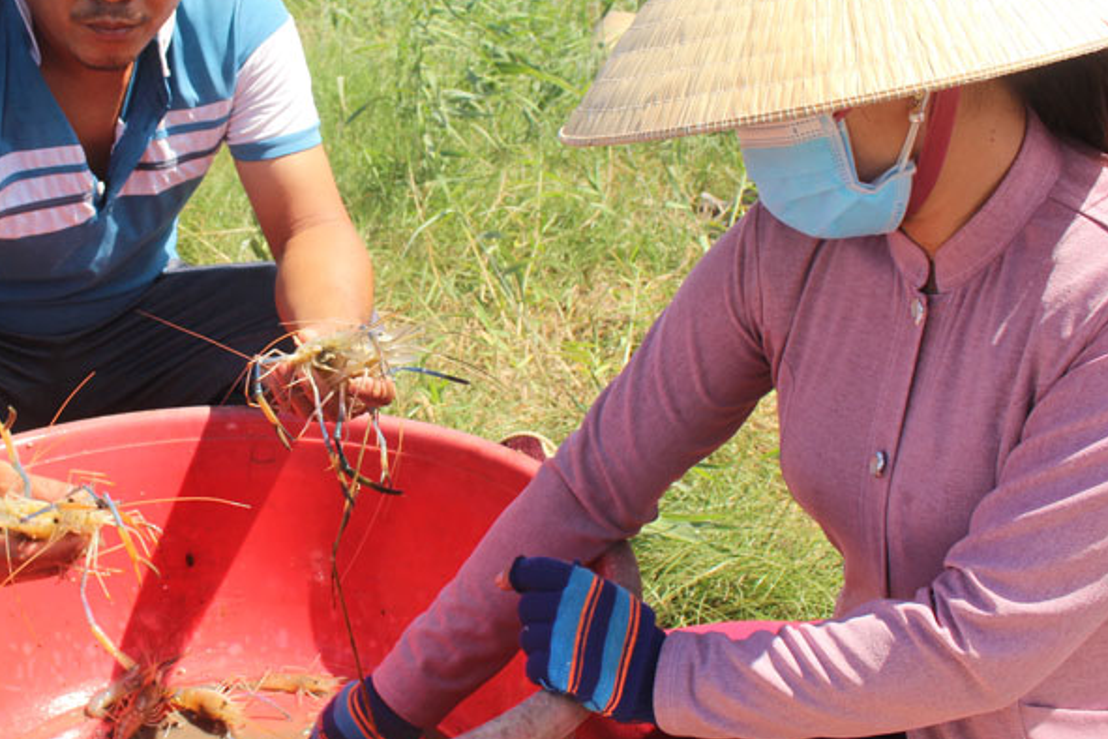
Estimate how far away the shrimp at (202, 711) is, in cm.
223.8
